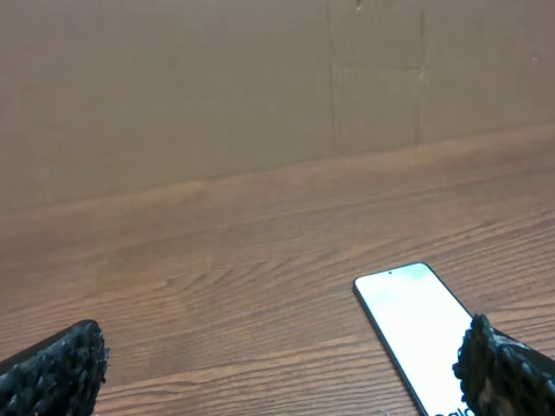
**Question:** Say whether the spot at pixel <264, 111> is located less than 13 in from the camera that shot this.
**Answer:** No

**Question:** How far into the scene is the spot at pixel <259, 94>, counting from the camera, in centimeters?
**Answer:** It's about 58.1 cm away.

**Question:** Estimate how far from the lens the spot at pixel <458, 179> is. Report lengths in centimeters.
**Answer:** Depth: 51.1 cm.

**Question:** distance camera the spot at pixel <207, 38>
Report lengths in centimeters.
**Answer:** Estimated at 53.9 cm.

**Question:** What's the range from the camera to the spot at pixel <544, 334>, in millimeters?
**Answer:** It's 280 mm away.

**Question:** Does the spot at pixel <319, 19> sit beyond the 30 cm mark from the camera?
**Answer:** Yes

